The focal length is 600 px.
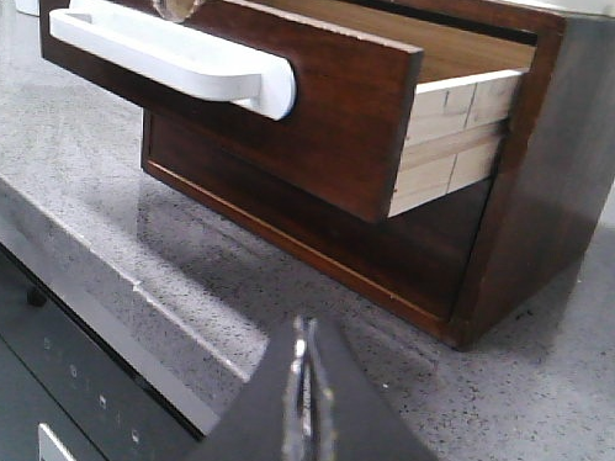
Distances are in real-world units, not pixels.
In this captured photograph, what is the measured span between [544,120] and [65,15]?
0.954ft

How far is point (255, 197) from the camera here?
0.487 metres

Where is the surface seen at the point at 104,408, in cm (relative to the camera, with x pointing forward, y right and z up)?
(48.5, -16.0, -14.0)

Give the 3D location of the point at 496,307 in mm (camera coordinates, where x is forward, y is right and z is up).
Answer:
(409, 126, -51)

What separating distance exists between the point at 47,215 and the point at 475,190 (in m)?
0.328

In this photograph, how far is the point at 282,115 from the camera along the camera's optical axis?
296 millimetres

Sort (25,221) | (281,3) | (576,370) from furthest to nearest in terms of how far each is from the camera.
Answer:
(25,221) → (281,3) → (576,370)

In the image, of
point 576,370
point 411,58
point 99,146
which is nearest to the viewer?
point 411,58

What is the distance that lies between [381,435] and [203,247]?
0.399 meters

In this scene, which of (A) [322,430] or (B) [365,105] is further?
(B) [365,105]

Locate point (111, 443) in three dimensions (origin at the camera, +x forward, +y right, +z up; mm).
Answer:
(491, -156, -168)

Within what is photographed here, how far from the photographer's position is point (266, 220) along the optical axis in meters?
0.484

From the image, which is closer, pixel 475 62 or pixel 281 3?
pixel 475 62

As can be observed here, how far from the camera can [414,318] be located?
40.4cm

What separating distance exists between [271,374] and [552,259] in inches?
17.06

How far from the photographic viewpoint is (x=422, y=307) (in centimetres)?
40.0

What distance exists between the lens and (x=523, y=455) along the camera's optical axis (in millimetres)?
319

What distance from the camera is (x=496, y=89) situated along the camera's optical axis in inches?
12.31

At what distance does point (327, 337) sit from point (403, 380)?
267mm

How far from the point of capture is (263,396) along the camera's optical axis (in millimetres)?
87

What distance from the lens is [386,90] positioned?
0.258 metres

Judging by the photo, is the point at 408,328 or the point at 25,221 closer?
the point at 408,328

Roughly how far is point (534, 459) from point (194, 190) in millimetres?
345
